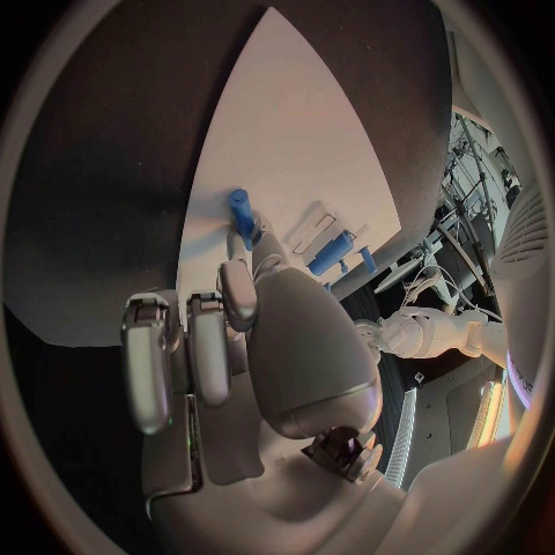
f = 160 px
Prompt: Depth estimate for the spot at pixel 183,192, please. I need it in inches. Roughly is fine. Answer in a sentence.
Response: The spot at pixel 183,192 sits 4 inches from the camera.

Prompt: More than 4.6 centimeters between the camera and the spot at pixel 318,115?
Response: Yes

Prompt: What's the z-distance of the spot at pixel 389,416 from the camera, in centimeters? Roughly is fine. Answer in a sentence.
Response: Along the camera's viewing axis, the spot at pixel 389,416 is 142 centimeters out.

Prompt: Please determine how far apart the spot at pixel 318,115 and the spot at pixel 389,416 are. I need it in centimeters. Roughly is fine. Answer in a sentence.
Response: The real-world distance between the spot at pixel 318,115 and the spot at pixel 389,416 is approximately 259 centimeters.

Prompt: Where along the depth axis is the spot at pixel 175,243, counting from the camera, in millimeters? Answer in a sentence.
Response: Looking through the camera, the spot at pixel 175,243 is about 122 millimeters away.

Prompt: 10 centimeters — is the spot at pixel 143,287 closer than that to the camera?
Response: No

